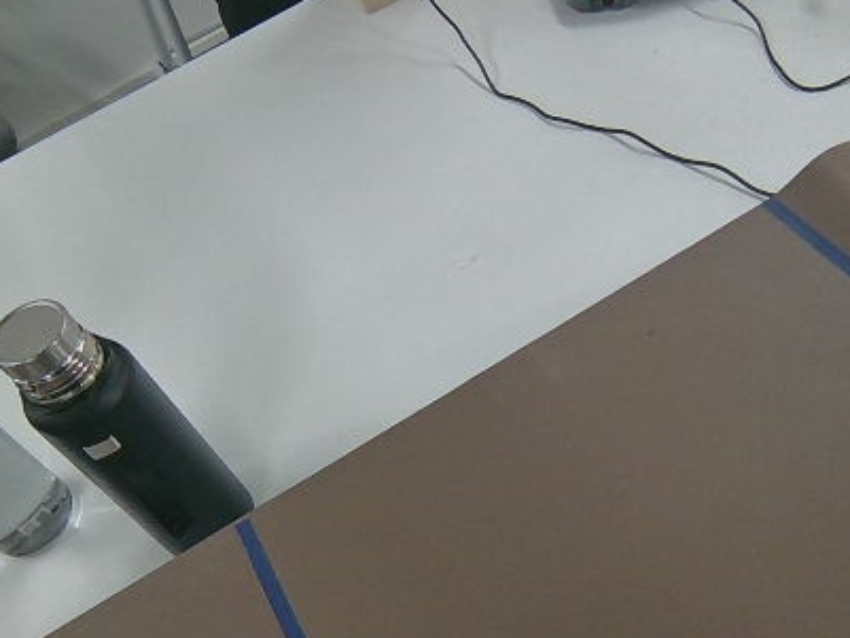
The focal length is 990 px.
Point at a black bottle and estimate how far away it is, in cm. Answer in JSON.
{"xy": [87, 397], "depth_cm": 56.7}
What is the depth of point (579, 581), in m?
0.53
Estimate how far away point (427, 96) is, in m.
0.98
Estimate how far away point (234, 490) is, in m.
0.70
